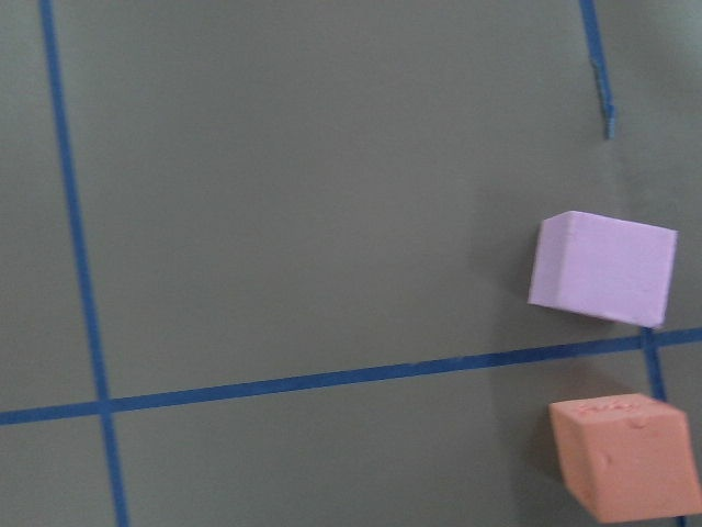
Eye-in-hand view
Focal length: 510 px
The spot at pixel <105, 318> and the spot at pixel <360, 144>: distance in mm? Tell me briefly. ~232 mm
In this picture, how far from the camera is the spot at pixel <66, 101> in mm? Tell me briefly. 390 mm or so.
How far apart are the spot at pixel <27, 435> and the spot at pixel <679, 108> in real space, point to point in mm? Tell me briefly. Around 538 mm, point to point.
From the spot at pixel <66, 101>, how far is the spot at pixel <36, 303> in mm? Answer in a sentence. My estimate is 156 mm.
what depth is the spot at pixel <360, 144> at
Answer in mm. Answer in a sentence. It's 375 mm away.
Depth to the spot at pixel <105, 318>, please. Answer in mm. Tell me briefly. Maybe 384 mm.
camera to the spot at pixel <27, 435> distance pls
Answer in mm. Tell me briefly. Somewhere near 386 mm.
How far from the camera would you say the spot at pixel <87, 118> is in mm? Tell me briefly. Looks like 389 mm.
